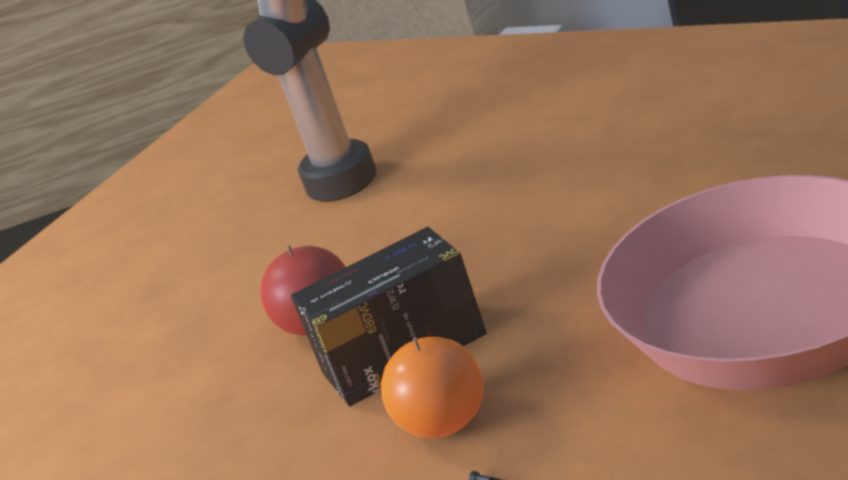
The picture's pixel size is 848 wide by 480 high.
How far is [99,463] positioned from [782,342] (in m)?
0.551

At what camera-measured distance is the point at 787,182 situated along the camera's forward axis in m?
1.049

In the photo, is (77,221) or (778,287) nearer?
(778,287)

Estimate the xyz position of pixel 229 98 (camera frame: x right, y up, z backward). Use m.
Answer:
(-0.253, 0.184, -1.694)

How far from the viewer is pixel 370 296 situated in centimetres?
100.7

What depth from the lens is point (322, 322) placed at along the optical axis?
3.266 feet

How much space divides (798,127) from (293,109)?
0.493 metres

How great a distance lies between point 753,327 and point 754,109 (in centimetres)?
35.7

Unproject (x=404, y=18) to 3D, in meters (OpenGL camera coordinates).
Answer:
(-0.043, 0.494, -2.906)

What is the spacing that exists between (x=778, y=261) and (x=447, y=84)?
1.948 feet

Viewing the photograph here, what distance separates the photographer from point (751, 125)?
4.041 ft

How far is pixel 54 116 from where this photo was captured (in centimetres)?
344.2

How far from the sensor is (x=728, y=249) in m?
1.060

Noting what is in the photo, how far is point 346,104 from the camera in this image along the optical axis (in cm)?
156.3

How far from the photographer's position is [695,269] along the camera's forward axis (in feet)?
3.442

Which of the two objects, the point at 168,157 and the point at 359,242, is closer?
the point at 359,242

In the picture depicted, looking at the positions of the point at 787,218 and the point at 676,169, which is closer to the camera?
the point at 787,218
